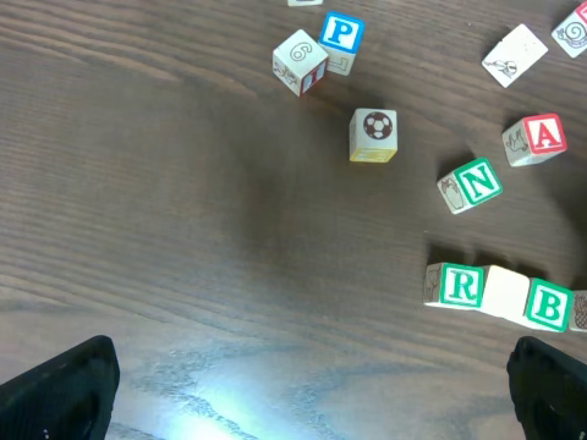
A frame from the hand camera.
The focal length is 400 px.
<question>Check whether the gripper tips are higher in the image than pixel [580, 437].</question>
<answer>Yes.</answer>
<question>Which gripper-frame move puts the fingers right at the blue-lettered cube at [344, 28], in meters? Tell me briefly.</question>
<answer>To get to the blue-lettered cube at [344, 28]: 0.026 m right, 0.071 m up and 0.259 m forward.</answer>
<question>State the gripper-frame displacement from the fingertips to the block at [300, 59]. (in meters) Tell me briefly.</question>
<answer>To get to the block at [300, 59]: 0.007 m left, 0.051 m up and 0.240 m forward.</answer>
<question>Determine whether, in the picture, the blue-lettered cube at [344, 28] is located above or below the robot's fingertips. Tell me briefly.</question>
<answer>In the picture, the blue-lettered cube at [344, 28] is above the robot's fingertips.</answer>
